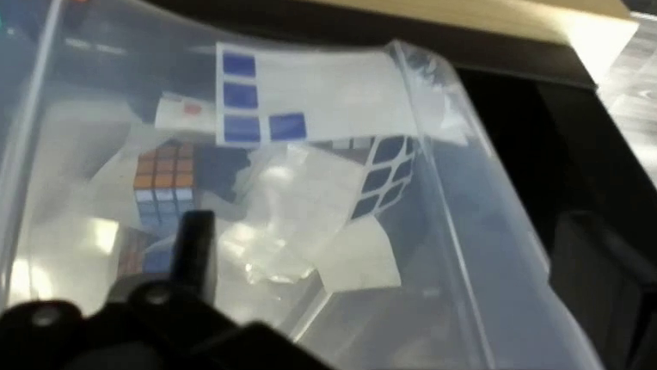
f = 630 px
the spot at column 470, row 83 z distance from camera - 33 cm
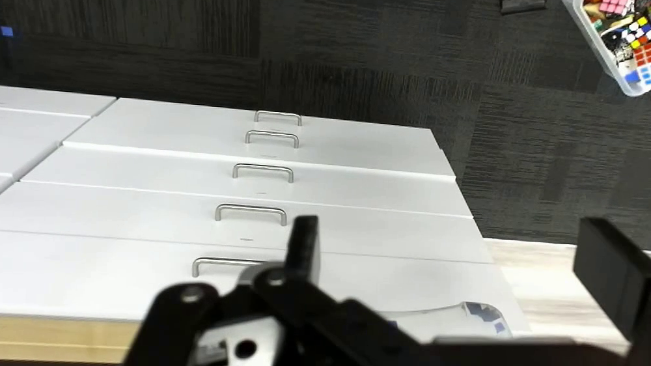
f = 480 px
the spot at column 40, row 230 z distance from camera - 71 cm
